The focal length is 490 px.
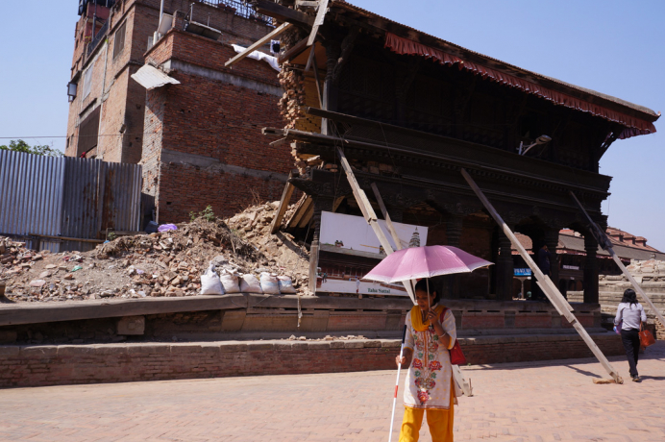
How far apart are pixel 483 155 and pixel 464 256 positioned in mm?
9114

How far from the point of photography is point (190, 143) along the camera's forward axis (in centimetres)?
1508

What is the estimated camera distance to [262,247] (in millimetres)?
13014

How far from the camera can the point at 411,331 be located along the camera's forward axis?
459 cm

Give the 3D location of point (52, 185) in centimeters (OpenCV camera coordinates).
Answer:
(-700, -88, 1252)

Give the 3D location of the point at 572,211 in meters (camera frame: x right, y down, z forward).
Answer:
(7.27, -0.28, 14.71)

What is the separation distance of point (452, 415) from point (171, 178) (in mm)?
12160

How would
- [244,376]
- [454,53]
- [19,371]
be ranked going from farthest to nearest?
[454,53]
[244,376]
[19,371]

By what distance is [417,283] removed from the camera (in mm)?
4686

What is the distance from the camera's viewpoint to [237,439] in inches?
194

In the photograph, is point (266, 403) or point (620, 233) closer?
point (266, 403)

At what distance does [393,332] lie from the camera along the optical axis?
10898mm

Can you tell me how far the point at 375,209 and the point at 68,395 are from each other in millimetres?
7361

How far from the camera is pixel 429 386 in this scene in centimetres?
435

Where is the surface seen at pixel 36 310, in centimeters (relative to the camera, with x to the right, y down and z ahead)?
(-441, 134, 750)

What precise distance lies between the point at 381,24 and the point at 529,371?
8.11 m

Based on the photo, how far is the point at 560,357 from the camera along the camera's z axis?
1331cm

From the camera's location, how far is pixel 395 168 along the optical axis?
11.5m

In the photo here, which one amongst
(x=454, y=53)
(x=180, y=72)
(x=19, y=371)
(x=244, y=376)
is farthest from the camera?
(x=180, y=72)

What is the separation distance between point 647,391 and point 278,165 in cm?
1218

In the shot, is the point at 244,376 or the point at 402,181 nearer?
the point at 244,376

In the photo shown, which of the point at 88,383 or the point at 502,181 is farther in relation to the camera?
the point at 502,181

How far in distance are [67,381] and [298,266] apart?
571cm
